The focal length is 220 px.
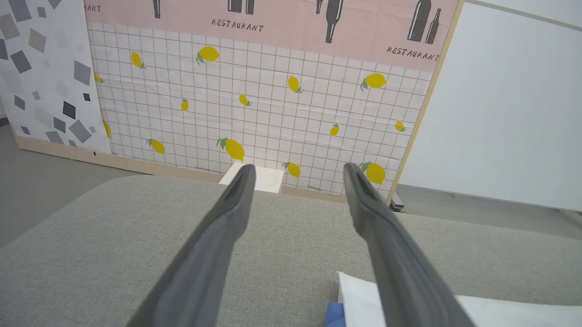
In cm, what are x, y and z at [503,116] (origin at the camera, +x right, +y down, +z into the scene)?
(96.4, -17.7, 97.2)

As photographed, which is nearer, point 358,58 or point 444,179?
point 358,58

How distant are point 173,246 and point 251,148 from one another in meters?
0.668

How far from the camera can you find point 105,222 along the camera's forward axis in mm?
323

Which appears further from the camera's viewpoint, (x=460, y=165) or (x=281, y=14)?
(x=460, y=165)

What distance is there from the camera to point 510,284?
298 millimetres

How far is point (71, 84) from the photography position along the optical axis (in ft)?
2.949

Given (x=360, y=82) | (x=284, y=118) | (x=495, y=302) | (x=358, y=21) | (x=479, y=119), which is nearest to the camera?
(x=495, y=302)

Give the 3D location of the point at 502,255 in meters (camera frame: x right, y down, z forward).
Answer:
(0.354, 0.168, 0.354)

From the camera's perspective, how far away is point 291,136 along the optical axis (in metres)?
0.905

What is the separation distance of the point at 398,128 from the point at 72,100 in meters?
1.357

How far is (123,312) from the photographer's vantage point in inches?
8.46

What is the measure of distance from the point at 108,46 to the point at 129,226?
84.7cm

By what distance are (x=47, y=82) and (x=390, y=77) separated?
1.396 meters

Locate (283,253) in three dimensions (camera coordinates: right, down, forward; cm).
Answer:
(-0.9, 13.6, 30.7)

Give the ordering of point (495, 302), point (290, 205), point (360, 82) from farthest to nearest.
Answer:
point (360, 82) → point (290, 205) → point (495, 302)

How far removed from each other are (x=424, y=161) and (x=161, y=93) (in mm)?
1225

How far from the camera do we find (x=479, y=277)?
1.003ft

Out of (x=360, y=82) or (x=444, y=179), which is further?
(x=444, y=179)

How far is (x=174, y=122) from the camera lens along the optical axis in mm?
933

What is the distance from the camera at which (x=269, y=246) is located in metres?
0.317

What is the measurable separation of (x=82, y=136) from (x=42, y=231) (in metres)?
0.974

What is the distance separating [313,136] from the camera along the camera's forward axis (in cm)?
89.7
